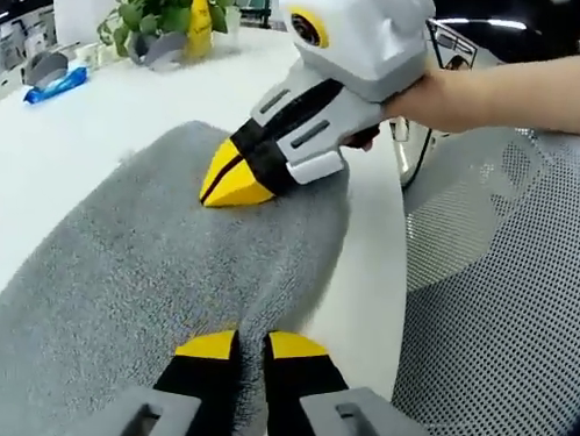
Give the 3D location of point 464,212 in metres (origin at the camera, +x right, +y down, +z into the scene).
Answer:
(0.156, -0.005, 0.178)

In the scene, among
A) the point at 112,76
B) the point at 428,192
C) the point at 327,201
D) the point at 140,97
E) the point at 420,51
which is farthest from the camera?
the point at 112,76

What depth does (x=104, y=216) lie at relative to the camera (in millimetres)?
134

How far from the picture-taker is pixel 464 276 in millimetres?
151

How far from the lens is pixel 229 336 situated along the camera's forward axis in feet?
0.327

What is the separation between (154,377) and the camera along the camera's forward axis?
9.0cm

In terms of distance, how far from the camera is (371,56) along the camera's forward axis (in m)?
0.094

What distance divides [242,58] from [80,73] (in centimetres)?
40.9

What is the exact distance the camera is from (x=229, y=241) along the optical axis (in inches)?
5.89

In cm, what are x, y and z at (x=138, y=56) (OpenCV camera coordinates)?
(-34.8, -39.6, 41.3)

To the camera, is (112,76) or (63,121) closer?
(63,121)

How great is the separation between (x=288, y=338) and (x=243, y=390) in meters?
0.036

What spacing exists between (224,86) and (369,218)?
0.320 metres

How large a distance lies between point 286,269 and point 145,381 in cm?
10.3

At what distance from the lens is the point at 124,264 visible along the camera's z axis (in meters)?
0.122

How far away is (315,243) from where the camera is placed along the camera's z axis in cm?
16.4

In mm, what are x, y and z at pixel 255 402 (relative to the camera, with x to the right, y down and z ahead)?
(-14, 88, 93)

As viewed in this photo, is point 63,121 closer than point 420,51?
No

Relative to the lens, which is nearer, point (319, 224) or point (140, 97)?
point (319, 224)

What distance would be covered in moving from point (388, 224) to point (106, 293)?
0.225m

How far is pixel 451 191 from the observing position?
0.661 feet

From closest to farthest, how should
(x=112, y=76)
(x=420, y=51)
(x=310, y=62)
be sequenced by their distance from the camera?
(x=420, y=51) → (x=310, y=62) → (x=112, y=76)

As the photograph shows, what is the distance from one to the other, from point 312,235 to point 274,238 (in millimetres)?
27
